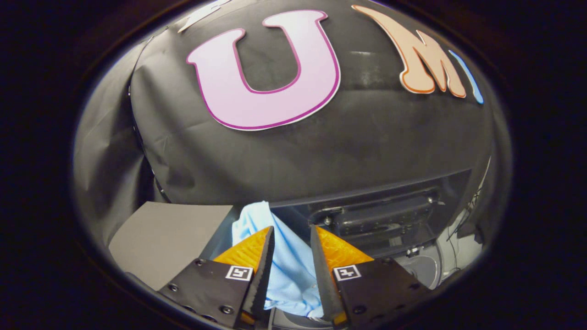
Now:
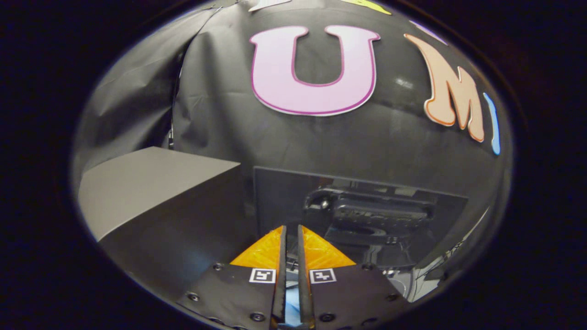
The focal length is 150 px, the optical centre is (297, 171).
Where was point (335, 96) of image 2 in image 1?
[301, 96]
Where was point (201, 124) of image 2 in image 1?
[178, 165]
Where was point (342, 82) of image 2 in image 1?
[302, 78]
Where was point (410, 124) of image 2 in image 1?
[390, 102]
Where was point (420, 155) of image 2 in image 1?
[410, 131]
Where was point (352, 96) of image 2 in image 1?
[320, 89]
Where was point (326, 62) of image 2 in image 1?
[277, 61]
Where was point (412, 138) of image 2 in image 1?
[397, 116]
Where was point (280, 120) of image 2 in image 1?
[253, 140]
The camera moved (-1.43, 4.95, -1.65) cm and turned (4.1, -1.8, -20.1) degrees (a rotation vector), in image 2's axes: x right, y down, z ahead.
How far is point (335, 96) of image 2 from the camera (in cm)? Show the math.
Match in image 1: (301, 96)
Lens distortion: too large to triangulate
Depth by eye ≈ 25.4 cm
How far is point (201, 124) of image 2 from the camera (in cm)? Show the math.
Match in image 1: (178, 165)
Lens distortion: too large to triangulate
Depth by eye ≈ 34.5 cm
